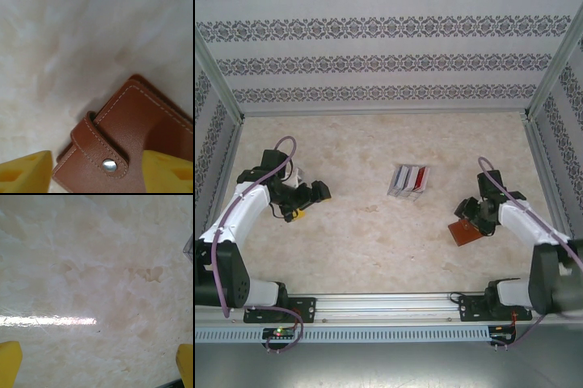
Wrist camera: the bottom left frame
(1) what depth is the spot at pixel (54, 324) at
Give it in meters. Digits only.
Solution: 0.197
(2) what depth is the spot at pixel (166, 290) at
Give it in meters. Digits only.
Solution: 0.285
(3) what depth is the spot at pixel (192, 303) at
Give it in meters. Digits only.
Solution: 0.352
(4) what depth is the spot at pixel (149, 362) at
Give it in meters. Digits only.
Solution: 0.343
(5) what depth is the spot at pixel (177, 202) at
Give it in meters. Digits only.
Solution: 0.229
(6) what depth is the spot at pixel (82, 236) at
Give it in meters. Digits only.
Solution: 0.177
